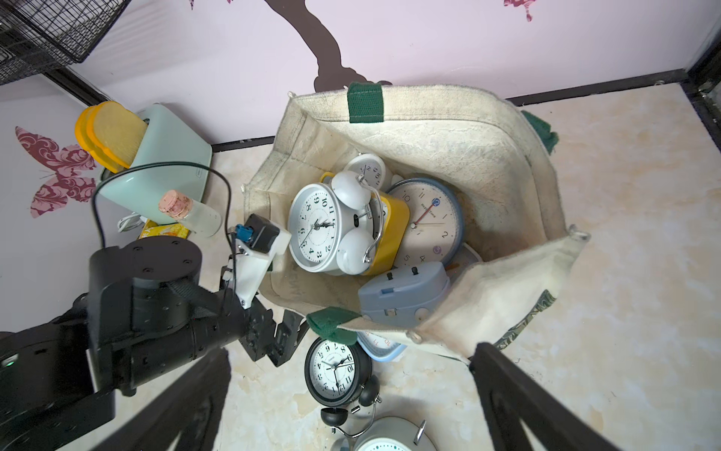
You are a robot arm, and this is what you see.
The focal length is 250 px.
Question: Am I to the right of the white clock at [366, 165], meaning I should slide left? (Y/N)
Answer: N

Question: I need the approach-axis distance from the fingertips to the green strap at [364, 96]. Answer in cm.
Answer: 24.0 cm along the approach axis.

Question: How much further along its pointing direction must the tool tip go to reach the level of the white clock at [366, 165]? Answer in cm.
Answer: Looks like 27.9 cm.

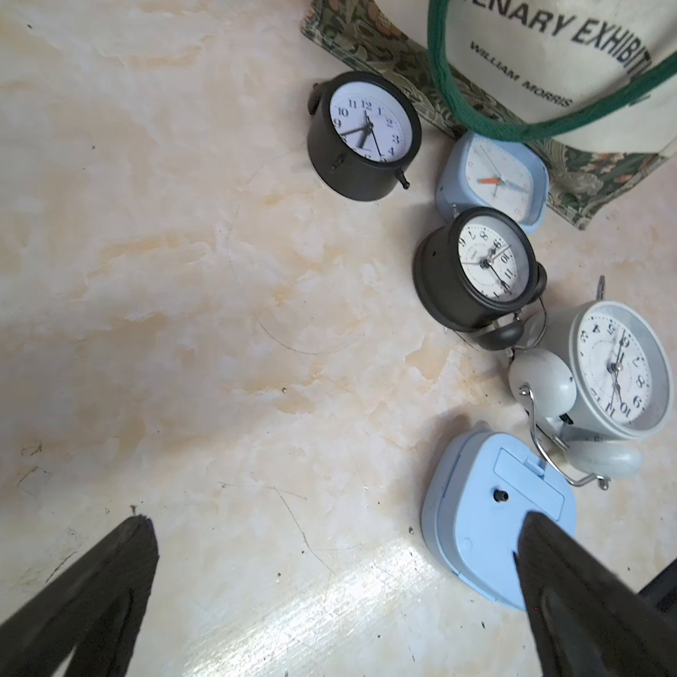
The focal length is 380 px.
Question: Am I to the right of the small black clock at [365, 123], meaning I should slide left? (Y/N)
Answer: N

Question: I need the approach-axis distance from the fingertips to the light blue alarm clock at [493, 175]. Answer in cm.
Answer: 29.6 cm along the approach axis.

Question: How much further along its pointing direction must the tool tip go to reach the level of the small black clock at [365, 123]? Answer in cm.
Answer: Looks like 27.2 cm.

